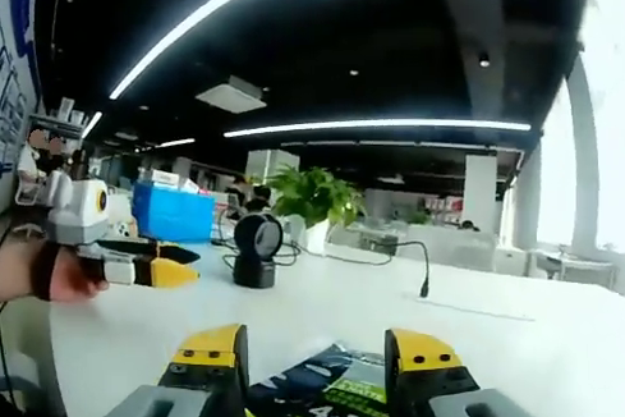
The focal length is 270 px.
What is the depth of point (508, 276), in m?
0.836
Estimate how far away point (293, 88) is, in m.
3.823
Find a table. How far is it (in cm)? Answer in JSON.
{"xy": [516, 331], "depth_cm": 32.6}
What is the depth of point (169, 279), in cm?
22.4
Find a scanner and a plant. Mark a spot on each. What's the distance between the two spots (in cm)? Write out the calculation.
Scanner: at (254, 248), depth: about 45.6 cm
Plant: at (315, 195), depth: about 95.5 cm
Gap across the image: about 13.0 cm
Depth gap = 95.5 - 45.6 = 49.9 cm
Distance = sqrt(gap across the image^2 + depth gap^2) = sqrt(13.0^2 + 49.9^2) = 51.6 cm
